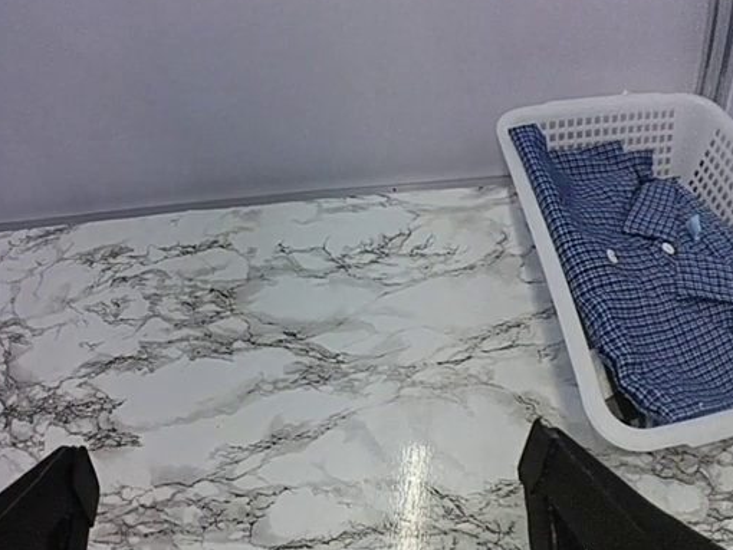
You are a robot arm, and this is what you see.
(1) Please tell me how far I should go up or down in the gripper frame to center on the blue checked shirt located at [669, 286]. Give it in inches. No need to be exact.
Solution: Down 4 in
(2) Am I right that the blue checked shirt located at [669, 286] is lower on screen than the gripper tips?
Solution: No
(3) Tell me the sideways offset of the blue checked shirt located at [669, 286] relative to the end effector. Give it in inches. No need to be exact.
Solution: Right 12 in
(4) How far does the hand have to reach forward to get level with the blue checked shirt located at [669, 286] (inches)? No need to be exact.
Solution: About 8 in
